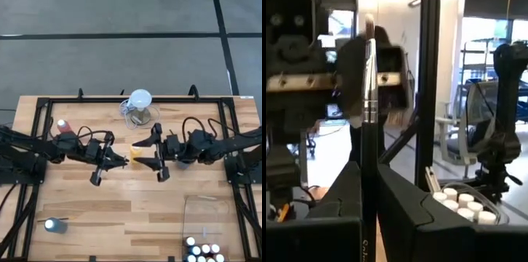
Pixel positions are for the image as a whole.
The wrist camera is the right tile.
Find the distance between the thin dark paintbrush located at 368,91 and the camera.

96 millimeters

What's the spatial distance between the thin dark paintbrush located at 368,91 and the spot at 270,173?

491 millimeters

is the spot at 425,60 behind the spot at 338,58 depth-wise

yes

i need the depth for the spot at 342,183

80 millimeters

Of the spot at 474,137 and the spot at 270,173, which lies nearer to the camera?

the spot at 270,173

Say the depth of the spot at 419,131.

639 millimeters

